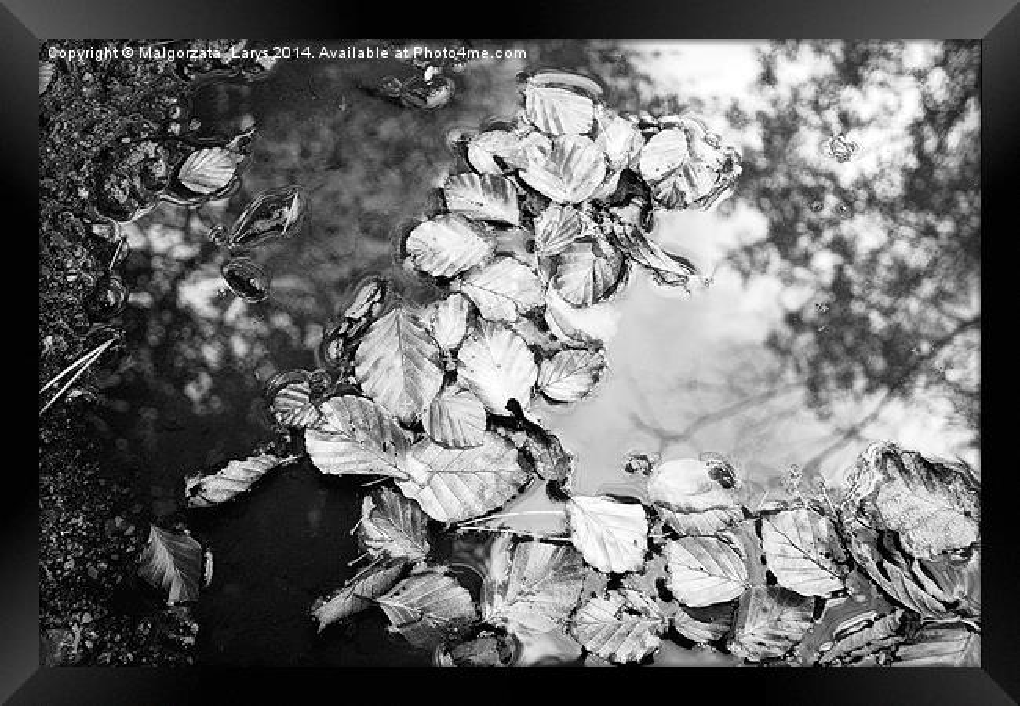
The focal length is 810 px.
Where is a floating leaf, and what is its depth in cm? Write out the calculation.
Location: (915, 499)
Opposite edges: (852, 471), (978, 527)
Apparent size = sqrt((978 - 852)**2 + (527 - 471)**2) = 138 px
Actual size ~ 7.2 cm
Depth = focal length * actual size / apparent size = 810 * 7.2 / 138 = 42.3 cm
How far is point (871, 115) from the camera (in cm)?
42.7
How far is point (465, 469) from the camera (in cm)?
41.7
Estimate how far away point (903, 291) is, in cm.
42.6
